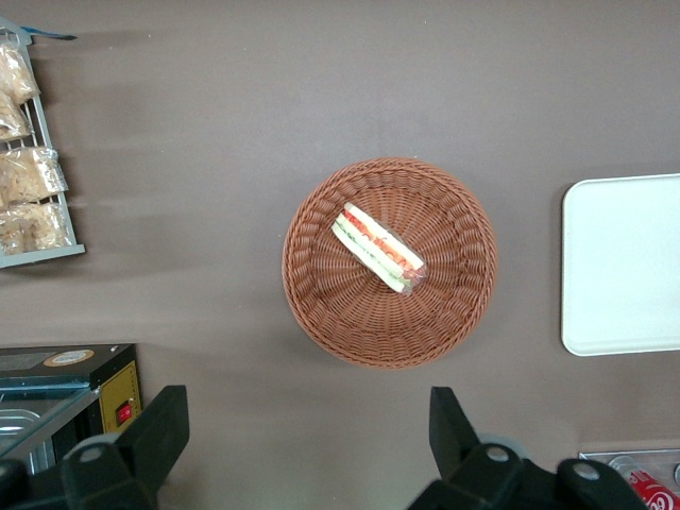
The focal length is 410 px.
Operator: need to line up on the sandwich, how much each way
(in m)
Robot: 0.061 right / 0.007 up
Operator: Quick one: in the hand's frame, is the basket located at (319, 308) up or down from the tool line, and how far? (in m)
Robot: 0.091 down
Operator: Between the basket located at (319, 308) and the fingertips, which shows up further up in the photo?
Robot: the basket located at (319, 308)
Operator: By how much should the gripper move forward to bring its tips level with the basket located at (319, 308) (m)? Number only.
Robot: 0.434
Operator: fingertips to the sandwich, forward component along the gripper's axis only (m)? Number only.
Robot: 0.363
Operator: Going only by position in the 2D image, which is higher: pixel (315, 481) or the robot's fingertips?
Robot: the robot's fingertips
